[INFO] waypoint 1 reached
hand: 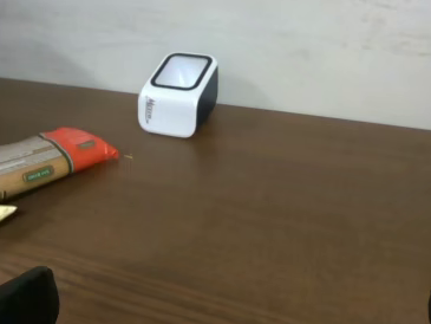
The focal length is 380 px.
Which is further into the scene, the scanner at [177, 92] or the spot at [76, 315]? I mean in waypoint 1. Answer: the scanner at [177, 92]
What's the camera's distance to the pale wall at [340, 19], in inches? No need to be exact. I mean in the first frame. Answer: 21 in
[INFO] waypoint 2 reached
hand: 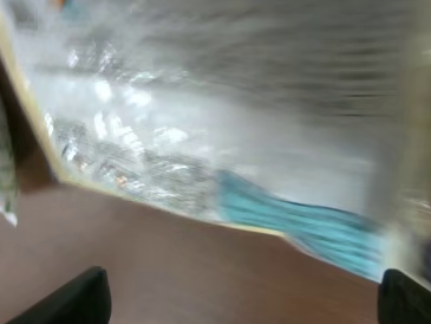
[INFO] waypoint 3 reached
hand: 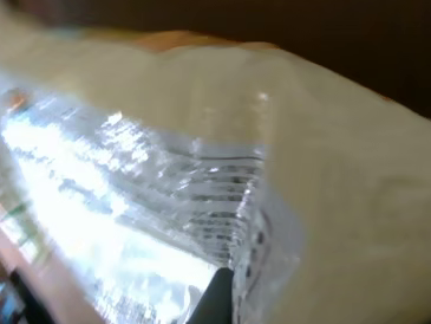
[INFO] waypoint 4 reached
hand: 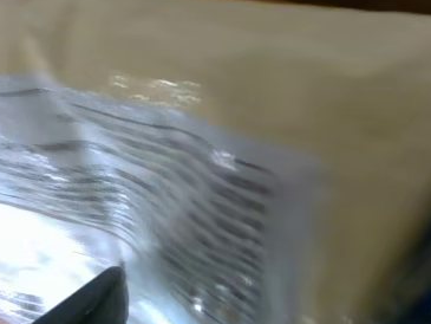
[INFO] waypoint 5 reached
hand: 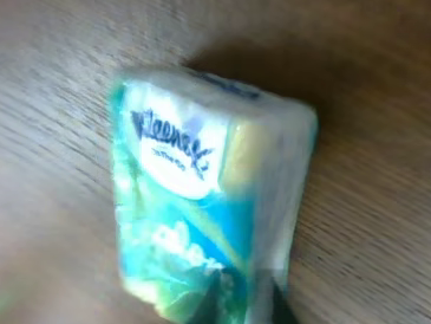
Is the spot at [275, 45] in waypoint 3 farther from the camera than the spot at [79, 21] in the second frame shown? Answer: no
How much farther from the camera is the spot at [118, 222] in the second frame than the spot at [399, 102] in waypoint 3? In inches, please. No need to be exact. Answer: 6 in
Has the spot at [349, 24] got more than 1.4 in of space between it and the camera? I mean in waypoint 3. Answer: yes
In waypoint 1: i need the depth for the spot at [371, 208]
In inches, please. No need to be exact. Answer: 16 in
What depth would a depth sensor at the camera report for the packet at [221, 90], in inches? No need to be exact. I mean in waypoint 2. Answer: 6 in
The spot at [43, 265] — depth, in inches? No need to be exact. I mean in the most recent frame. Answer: 9 in
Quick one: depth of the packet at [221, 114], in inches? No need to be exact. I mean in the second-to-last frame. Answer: 3 in
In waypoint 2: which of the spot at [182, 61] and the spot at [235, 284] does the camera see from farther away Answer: the spot at [235, 284]
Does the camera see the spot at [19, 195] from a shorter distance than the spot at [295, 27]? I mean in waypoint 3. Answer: no
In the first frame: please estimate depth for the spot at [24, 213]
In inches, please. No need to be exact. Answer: 16 in
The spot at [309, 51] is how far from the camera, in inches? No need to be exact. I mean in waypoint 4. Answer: 3 in
